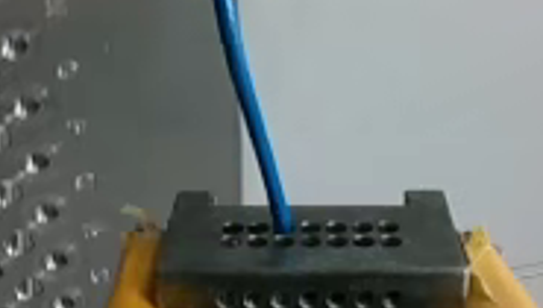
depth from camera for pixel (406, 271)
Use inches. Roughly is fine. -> 5 in
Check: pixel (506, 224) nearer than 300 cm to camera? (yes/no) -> yes
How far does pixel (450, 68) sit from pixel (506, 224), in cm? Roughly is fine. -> 31 cm
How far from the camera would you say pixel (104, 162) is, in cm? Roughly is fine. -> 27 cm
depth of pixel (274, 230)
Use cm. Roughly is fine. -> 13 cm
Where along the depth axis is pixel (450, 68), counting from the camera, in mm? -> 1135 mm
